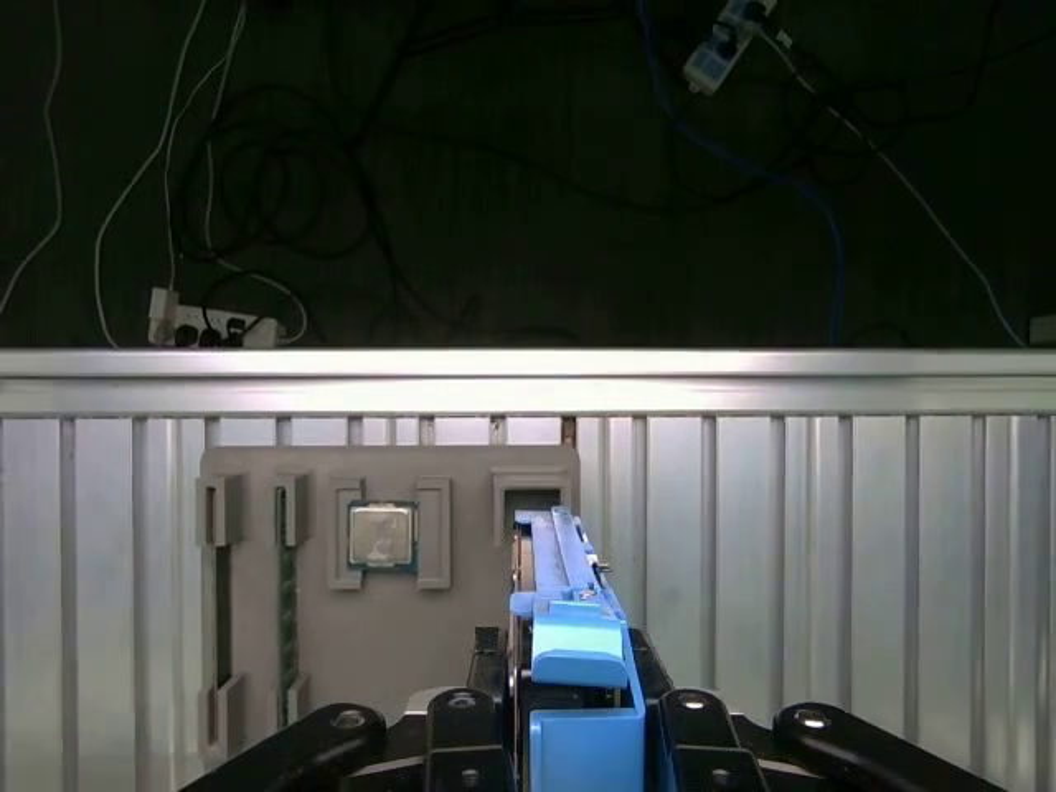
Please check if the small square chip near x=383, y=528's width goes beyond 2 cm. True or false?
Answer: true
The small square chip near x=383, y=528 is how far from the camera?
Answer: 0.345 m
